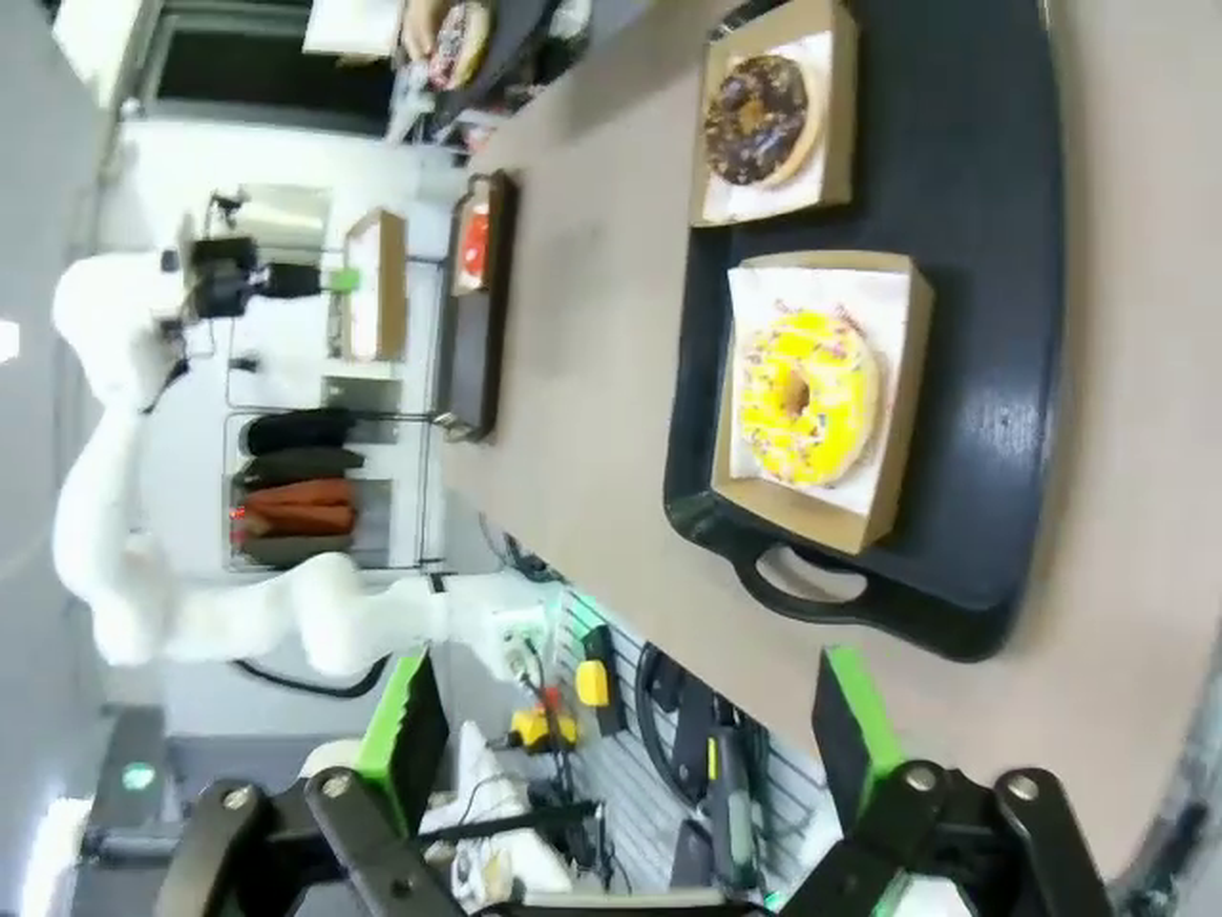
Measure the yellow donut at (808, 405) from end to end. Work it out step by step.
Physical size ≈ 9.2 cm
Opposite edges: (808, 314), (808, 484)
Size in the image = 484 − 314 = 170 px
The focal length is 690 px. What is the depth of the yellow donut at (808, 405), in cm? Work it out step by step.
Distance from the camera = focal length × physical size ÷ size in the image = 690 × 9.2 ÷ 170 = 37.3 cm
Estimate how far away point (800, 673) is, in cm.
40.7
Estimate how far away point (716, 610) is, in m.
0.486
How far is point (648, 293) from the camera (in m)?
0.581
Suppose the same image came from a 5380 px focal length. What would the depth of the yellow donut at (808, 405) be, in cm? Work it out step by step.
Distance from the camera = focal length × physical size ÷ size in the image = 5380 × 9.2 ÷ 170 = 291.2 cm
